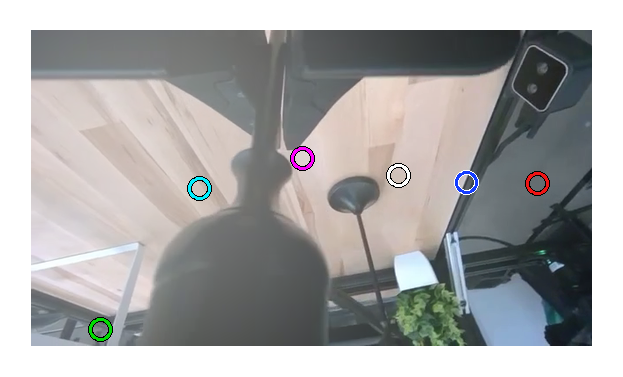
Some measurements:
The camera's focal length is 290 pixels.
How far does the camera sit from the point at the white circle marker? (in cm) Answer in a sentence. The camera is 37.9 centimetres from the point at the white circle marker.
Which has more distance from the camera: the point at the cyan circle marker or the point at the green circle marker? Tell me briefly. Probably the point at the green circle marker.
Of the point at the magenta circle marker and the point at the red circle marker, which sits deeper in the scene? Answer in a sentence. It's the point at the red circle marker.
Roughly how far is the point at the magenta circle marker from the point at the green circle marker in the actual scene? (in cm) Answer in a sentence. It comes to 66.8 centimetres.
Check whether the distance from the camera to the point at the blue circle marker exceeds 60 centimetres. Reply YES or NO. NO
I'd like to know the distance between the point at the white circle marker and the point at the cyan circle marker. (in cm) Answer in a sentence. That's roughly 25.6 centimetres.
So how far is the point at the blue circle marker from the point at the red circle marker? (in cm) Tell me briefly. roughly 13.2 centimetres
